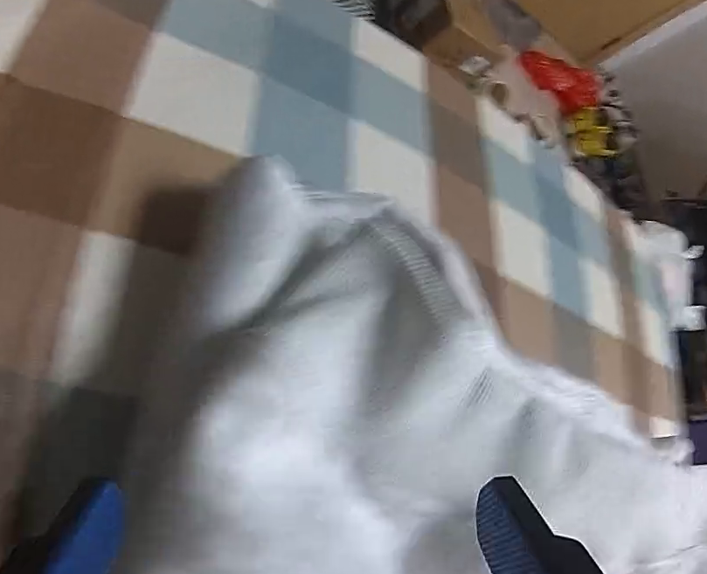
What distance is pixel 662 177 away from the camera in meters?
1.699

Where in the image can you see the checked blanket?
(89, 98)

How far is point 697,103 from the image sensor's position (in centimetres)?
161.4

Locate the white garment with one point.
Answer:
(341, 492)

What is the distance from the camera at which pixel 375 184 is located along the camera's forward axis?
250mm

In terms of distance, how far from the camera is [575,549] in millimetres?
80

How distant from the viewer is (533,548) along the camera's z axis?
82 mm

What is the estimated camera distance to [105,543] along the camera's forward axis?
90 millimetres

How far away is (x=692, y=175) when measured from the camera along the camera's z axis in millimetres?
1596

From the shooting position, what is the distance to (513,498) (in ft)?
0.320
